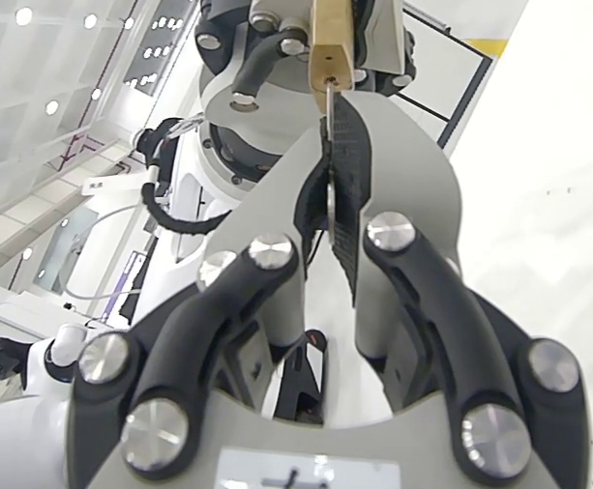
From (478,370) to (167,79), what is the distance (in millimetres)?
6899

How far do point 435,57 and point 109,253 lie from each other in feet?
17.480

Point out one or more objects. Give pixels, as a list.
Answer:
- padlock (328, 0)
- thin metal key (332, 211)

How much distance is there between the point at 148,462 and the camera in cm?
6.9

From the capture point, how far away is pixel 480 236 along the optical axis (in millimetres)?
463

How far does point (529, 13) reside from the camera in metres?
0.486

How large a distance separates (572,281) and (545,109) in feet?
0.582

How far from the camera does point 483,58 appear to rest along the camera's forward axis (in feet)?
6.900

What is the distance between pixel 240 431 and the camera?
0.076m

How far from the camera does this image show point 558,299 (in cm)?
34.5

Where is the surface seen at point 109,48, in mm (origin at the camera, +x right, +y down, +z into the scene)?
(-2646, -2725, 6075)

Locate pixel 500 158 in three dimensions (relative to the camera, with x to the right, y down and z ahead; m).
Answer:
(0.214, -0.088, 0.467)

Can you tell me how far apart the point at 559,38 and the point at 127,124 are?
6.840 metres

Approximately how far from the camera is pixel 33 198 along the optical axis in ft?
20.476

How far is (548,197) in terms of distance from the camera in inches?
15.09
